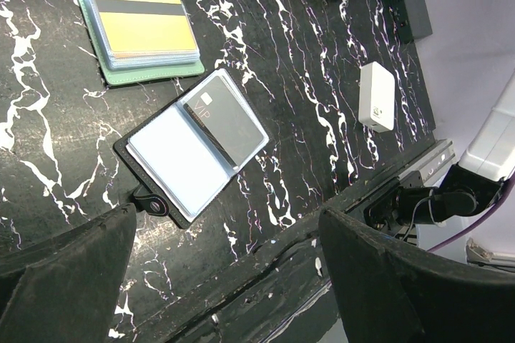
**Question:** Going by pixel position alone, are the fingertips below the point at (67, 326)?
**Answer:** No.

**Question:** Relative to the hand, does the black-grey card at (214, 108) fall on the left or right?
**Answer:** Left.

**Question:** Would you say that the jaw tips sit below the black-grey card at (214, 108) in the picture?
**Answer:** Yes.

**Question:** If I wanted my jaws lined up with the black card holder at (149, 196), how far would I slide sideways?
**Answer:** Left 2.8 inches.

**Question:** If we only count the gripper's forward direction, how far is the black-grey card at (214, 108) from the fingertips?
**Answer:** Roughly 6.7 inches.

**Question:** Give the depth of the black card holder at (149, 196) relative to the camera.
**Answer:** Roughly 10.8 inches.

